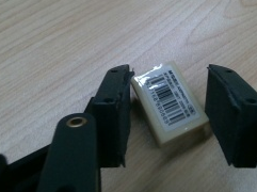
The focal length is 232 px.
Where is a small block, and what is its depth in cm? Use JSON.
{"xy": [171, 102], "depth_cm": 9.5}
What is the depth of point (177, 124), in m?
0.10
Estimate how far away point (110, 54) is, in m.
0.12
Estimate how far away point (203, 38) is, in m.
0.13
